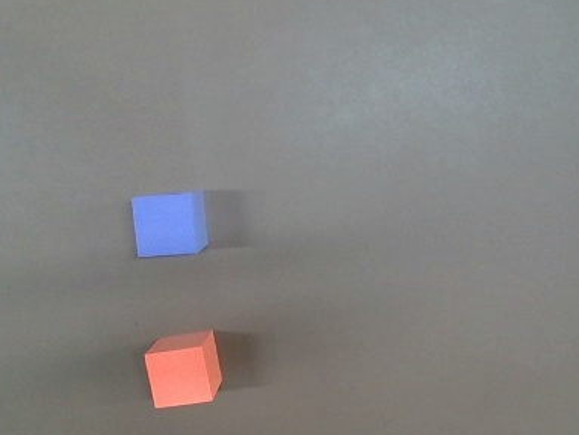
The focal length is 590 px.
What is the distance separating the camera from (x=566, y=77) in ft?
1.976

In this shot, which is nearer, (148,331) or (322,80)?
(322,80)

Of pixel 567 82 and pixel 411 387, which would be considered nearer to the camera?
pixel 567 82

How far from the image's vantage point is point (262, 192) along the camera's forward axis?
0.635m

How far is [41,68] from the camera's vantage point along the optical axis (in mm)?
634

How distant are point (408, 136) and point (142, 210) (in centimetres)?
28.4

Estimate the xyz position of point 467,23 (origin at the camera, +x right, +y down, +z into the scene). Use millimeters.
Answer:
(182, -198, 602)

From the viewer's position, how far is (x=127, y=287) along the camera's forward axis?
65.6cm

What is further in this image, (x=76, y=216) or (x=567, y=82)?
(x=76, y=216)

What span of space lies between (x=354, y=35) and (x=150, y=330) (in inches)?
15.34

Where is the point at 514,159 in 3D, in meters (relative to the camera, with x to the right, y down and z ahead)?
(0.238, -0.061, 0.615)

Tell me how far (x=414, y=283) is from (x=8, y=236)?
17.88 inches

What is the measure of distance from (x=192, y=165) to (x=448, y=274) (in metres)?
0.301

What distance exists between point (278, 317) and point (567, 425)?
0.353m

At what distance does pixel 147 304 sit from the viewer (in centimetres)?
65.7

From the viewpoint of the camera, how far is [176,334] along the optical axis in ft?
2.163

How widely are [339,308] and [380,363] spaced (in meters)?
0.078

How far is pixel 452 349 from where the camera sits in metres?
0.642

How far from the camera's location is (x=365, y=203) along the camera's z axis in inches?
24.80

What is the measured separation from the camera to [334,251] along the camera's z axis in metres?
0.638

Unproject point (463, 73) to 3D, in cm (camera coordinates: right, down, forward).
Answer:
(18.0, -14.9, 60.8)
